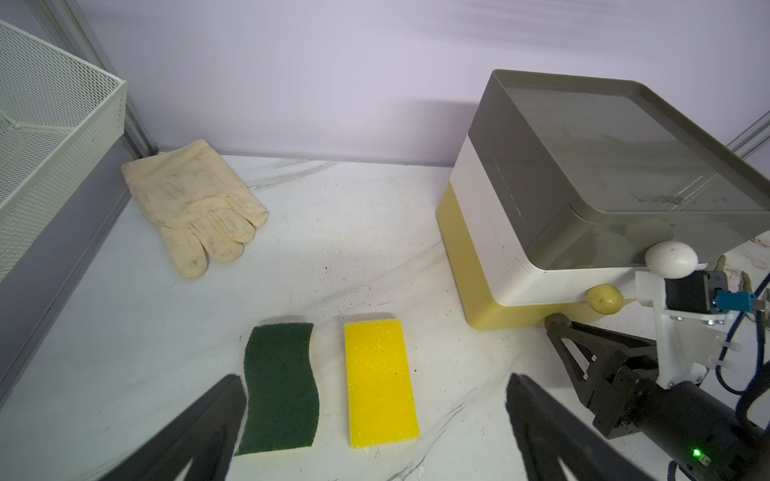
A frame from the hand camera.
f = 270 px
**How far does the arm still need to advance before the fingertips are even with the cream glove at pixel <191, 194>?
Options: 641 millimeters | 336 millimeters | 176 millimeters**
336 millimeters

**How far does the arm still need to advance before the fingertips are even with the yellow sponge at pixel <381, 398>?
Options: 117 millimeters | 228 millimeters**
117 millimeters

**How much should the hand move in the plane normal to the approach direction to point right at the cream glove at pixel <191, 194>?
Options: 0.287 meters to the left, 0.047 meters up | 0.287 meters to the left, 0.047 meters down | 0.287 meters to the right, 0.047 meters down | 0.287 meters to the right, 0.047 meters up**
0.287 meters to the left, 0.047 meters down

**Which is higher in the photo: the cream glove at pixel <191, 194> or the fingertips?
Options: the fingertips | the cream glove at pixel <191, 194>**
the cream glove at pixel <191, 194>

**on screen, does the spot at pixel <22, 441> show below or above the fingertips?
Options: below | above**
below

